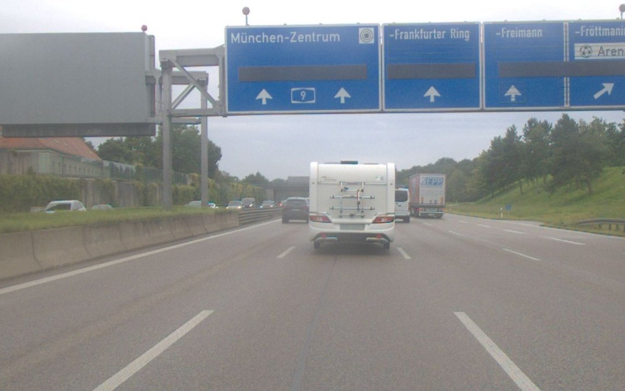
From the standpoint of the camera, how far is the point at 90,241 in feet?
75.3

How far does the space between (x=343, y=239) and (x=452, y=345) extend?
1519cm

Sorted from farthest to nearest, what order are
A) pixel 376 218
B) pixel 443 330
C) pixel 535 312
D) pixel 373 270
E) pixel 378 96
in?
1. pixel 378 96
2. pixel 376 218
3. pixel 373 270
4. pixel 535 312
5. pixel 443 330

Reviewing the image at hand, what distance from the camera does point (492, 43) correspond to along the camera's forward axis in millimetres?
40409

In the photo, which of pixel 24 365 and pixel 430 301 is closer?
pixel 24 365

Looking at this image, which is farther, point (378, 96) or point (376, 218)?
point (378, 96)

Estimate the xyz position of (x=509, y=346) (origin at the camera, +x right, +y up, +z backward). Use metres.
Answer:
(2.08, -1.52, -9.61)

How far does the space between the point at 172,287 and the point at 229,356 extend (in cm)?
727

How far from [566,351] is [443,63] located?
32440 mm

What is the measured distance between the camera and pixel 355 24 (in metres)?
41.1

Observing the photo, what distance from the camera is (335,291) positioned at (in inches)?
615

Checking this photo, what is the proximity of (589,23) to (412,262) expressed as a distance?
70.2 ft

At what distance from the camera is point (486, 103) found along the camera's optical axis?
40496mm

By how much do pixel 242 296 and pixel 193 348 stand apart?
5226 mm

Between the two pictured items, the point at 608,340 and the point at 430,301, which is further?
the point at 430,301

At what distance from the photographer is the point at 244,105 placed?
41.4 meters

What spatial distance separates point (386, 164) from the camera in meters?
25.1

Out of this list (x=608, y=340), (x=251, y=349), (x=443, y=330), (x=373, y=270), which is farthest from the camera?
(x=373, y=270)

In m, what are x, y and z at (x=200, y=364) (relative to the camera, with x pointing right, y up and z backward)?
(-1.05, -1.50, -8.70)

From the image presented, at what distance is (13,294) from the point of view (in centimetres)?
1499

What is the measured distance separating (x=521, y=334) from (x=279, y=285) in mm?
6927

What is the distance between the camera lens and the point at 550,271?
19924 millimetres

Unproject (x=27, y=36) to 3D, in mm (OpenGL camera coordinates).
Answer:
(-16296, 8693, -54111)
